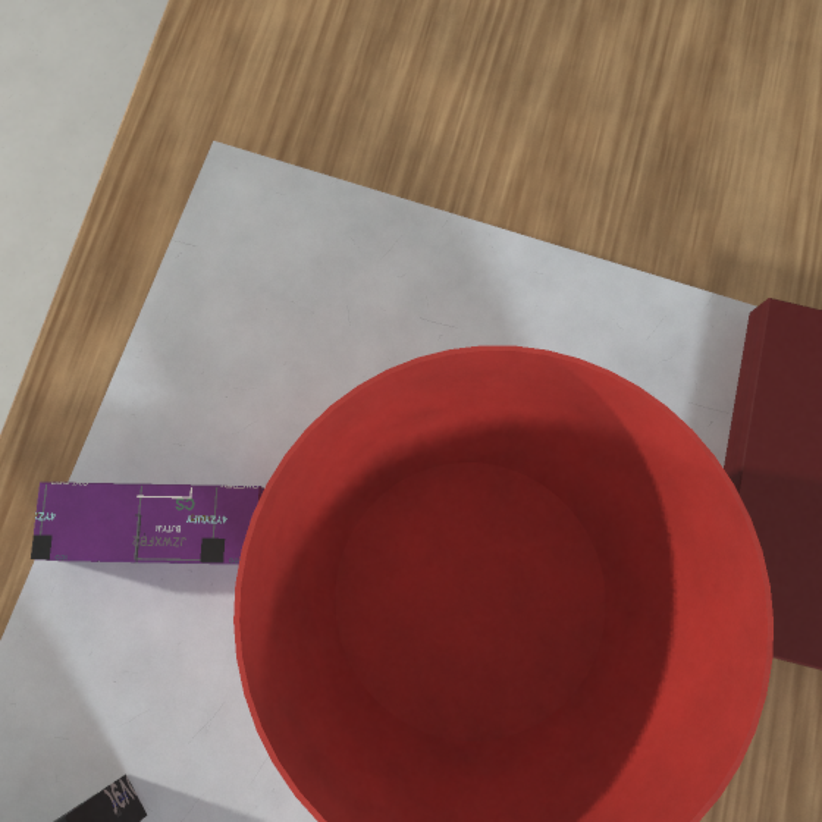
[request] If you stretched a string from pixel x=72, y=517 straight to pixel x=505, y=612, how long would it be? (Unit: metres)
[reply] 0.228m.
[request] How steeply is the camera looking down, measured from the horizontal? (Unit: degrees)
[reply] 78 degrees.
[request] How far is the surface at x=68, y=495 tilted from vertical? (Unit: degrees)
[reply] 90 degrees.
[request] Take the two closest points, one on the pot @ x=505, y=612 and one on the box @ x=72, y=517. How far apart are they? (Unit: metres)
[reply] 0.026m.
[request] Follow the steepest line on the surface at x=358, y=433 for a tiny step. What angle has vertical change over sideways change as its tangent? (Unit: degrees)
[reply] 84 degrees.
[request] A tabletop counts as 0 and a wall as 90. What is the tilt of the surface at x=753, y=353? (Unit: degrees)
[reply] 89 degrees.
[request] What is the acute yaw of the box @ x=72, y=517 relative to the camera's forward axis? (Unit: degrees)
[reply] 89 degrees.
